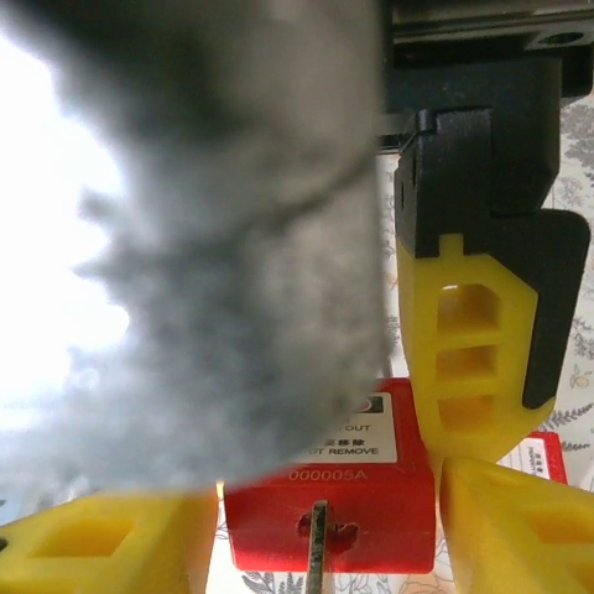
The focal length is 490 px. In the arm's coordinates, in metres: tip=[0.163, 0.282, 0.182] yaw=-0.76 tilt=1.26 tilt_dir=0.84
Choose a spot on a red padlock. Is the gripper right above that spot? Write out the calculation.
Red padlock: pixel (344, 501)
Where the gripper would land: (329, 480)
Gap right in the image ≈ 0.003 m
Gap up in the image ≈ -0.006 m
Image right, in the arm's axes = (cos(yaw), sin(yaw)) = (cos(-0.76), sin(-0.76)) = (0.725, -0.689)
Image up, in the arm's axes = (-sin(yaw), cos(yaw)) = (0.689, 0.725)
Move = gap right * image right + gap up * image up = 0.003 * (0.725, -0.689) + (-0.006) * (0.689, 0.725) = (-0.002, -0.006) m
Goal = tip + move = (0.163, 0.282) + (-0.002, -0.006) = (0.161, 0.276) m
Length of the move = sqrt((-0.002)^2 + (-0.006)^2) = 0.006 m
Lined up (within 0.02 m)? 0.006 < 0.02, so yes
